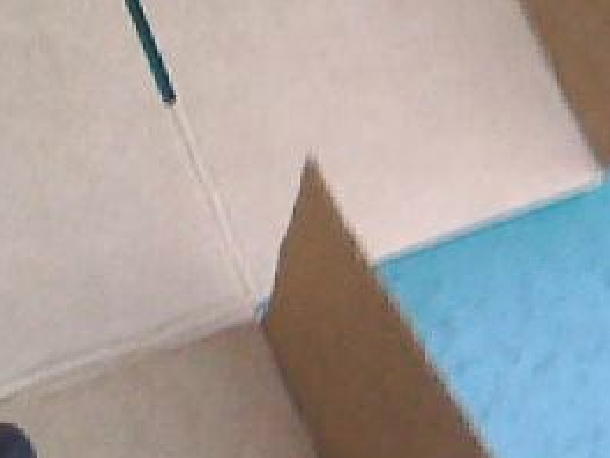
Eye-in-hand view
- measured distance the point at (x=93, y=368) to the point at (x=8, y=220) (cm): 4.4
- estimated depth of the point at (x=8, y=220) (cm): 29.0
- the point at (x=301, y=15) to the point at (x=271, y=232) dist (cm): 6.4
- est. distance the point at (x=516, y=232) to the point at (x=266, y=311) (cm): 7.1
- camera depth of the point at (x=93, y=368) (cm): 28.3
